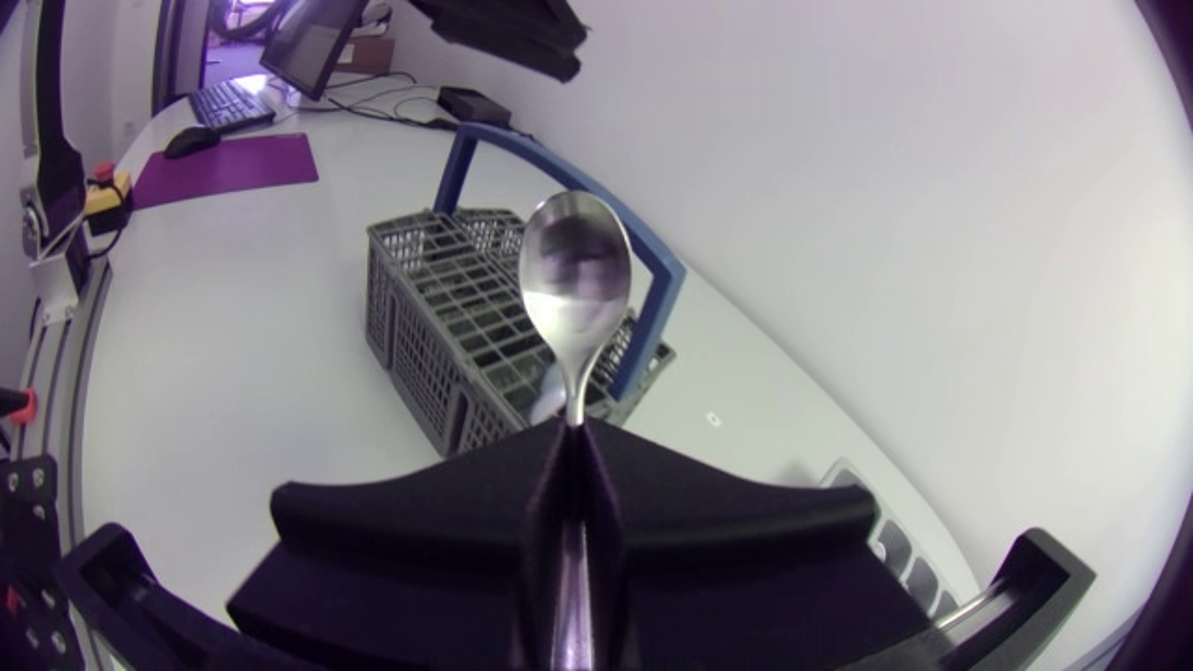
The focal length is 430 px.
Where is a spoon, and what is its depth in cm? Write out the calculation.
Pixel: (573, 260)
Edge pixels: (526, 309), (625, 309)
Size in the image = 625 - 526 = 99 px
Real size ≈ 2.5 cm
Distance from the camera = focal length · real size / size in the image = 430 · 2.5 / 99 = 10.9 cm
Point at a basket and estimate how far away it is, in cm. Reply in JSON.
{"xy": [466, 356], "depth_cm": 23.6}
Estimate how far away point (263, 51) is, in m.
0.866
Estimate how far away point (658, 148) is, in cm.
75.0
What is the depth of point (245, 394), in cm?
26.6
